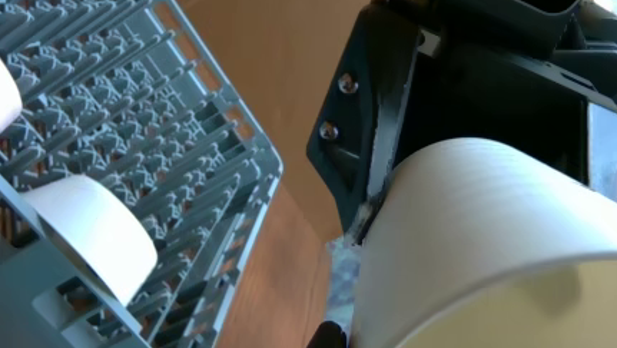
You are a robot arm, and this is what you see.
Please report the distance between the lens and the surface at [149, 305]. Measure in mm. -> 490 millimetres
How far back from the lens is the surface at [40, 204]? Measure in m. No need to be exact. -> 0.34 metres
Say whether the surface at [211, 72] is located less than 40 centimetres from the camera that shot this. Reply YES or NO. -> NO
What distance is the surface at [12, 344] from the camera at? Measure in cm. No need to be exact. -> 36 centimetres
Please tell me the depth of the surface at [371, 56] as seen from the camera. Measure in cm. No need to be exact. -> 15 centimetres
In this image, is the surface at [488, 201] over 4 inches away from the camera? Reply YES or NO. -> NO
